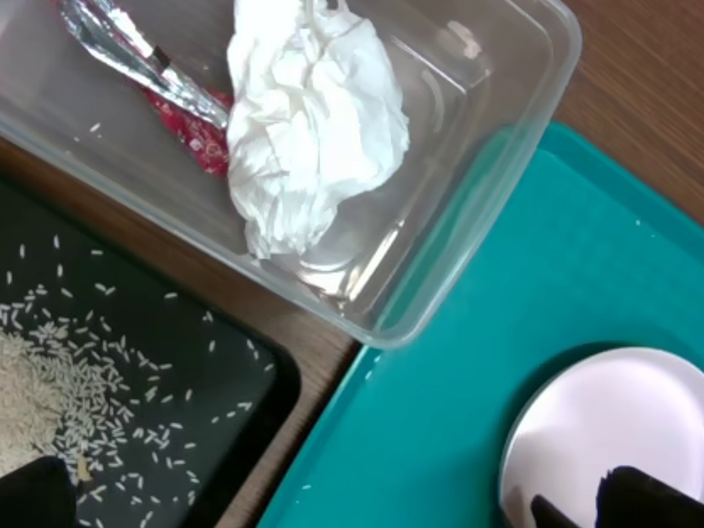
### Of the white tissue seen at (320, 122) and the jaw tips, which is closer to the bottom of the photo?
the jaw tips

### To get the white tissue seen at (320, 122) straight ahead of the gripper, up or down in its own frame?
up

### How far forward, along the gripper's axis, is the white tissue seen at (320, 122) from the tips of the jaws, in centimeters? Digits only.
23.3

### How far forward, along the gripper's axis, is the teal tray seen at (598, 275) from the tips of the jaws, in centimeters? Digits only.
28.2

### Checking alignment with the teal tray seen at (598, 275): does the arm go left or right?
right

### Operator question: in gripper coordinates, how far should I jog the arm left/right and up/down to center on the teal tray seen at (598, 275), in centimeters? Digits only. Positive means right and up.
18.2, -8.4

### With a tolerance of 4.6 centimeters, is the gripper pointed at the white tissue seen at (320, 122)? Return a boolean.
true

